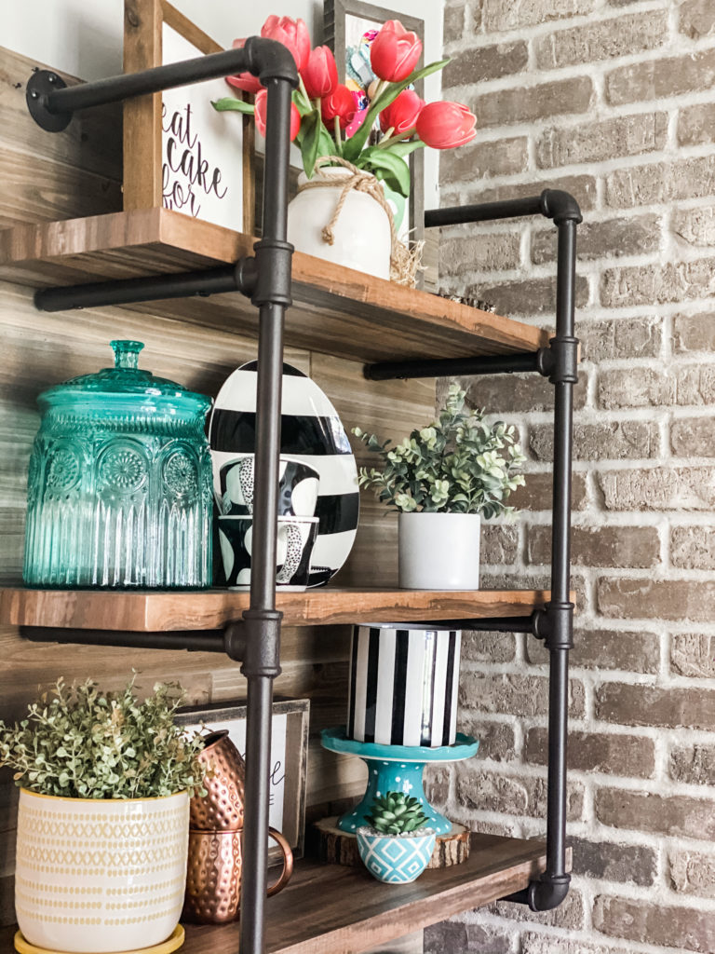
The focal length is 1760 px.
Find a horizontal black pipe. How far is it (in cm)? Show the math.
Pixel: (179, 74)
Opposite edges: (45, 102), (289, 53)
Span in pixels = sqrt((289 - 45)^2 + (102 - 53)^2) = 249 px
True span ≈ 22.6 cm
Depth = focal length * true span / span in pixels = 1760 * 22.6 / 249 = 159.7 cm
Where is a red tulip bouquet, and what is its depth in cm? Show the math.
Pixel: (344, 113)
Opposite edges: (231, 76), (473, 137)
Span in pixels = sqrt((473 - 231)^2 + (137 - 76)^2) = 250 px
True span ≈ 26.5 cm
Depth = focal length * true span / span in pixels = 1760 * 26.5 / 250 = 186.6 cm
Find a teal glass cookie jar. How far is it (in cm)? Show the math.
Pixel: (120, 482)
Opposite edges: (111, 587), (129, 343)
Span in pixels = sqrt((129 - 111)^2 + (587 - 343)^2) = 245 px
True span ≈ 23.1 cm
Depth = focal length * true span / span in pixels = 1760 * 23.1 / 245 = 165.9 cm
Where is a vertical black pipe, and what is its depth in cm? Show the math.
Pixel: (560, 562)
Opposite edges: (556, 877), (570, 219)
Span in pixels = sqrt((570 - 556)^2 + (877 - 219)^2) = 658 px
True span ≈ 77.2 cm
Depth = focal length * true span / span in pixels = 1760 * 77.2 / 658 = 206.5 cm
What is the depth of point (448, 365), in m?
2.159
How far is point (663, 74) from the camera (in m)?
2.152
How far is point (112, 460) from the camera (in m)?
1.653
